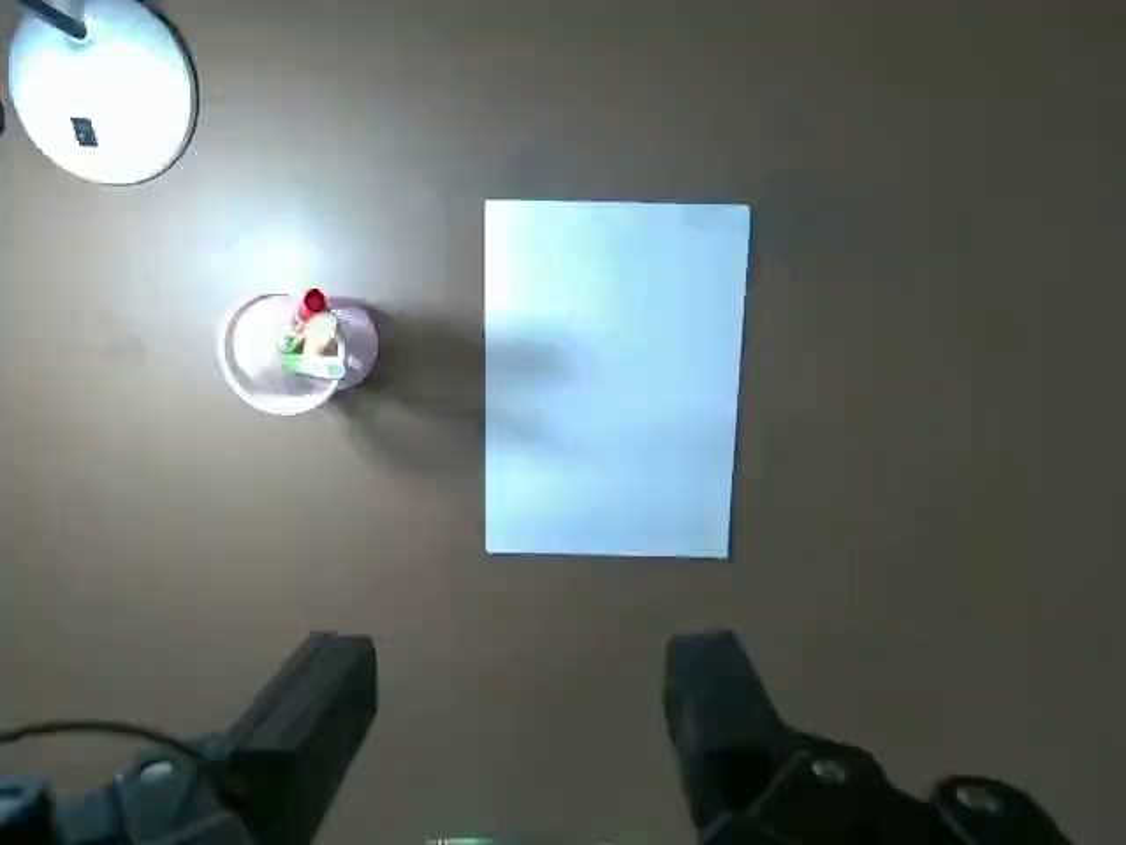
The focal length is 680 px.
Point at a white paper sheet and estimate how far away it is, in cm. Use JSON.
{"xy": [616, 381], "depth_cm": 57.2}
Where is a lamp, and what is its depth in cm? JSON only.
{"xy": [99, 99], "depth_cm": 50.8}
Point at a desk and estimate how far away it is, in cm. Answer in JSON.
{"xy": [913, 440], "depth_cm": 58.1}
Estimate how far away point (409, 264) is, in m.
0.553
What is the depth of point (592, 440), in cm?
58.3
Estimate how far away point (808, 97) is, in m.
0.525
